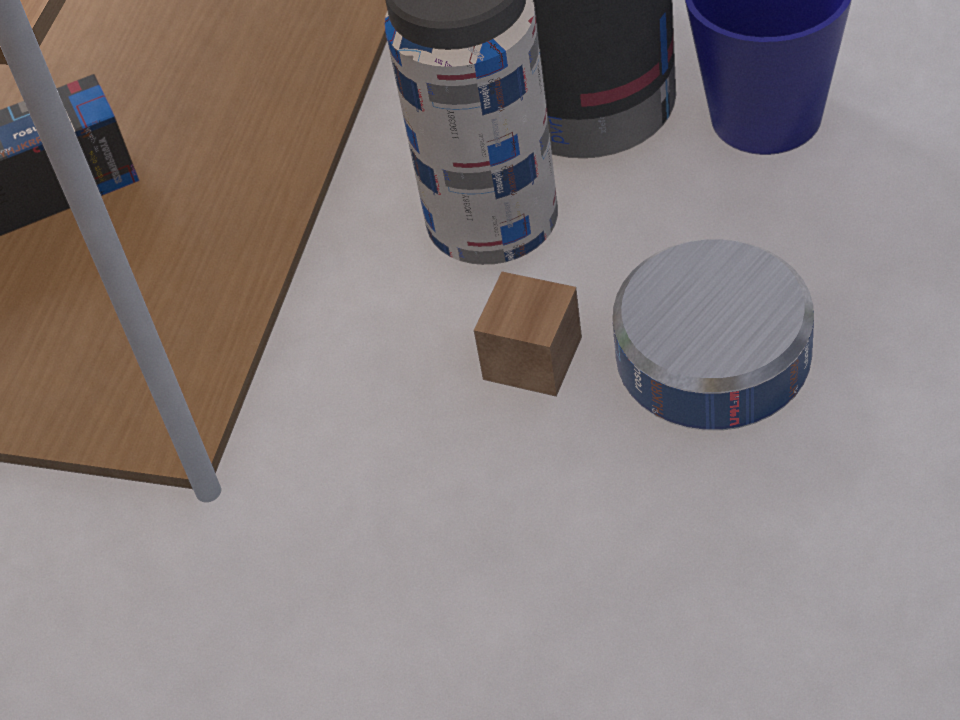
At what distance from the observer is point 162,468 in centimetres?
74.9

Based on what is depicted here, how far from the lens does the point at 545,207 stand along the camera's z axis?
795mm

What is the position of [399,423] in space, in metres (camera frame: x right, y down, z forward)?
(-0.035, 0.028, 0.759)

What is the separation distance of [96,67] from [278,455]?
0.926 feet

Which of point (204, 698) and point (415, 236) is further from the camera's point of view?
point (415, 236)

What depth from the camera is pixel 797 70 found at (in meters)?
0.78

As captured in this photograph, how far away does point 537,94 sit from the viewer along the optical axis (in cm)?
74.7

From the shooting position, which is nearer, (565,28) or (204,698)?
(204,698)

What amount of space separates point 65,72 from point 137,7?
0.192ft

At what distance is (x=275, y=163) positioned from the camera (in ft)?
2.82

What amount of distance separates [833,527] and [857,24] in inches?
12.02

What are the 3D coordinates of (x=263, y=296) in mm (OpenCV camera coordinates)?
(-101, -29, 805)

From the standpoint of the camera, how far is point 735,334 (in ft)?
2.37

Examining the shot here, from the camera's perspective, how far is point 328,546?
2.372 ft

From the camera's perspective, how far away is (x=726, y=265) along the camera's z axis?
2.451 feet

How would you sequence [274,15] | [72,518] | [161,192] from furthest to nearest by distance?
[274,15] → [161,192] → [72,518]

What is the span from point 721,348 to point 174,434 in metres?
0.23
